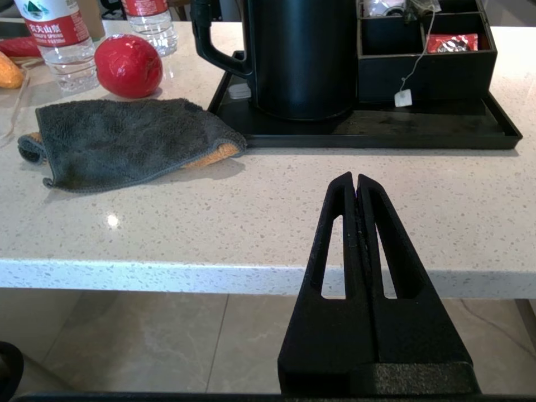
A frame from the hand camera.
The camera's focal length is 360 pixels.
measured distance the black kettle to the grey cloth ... 198 millimeters
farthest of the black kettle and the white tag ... the white tag
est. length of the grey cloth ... 235 millimeters
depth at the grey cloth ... 363 millimeters
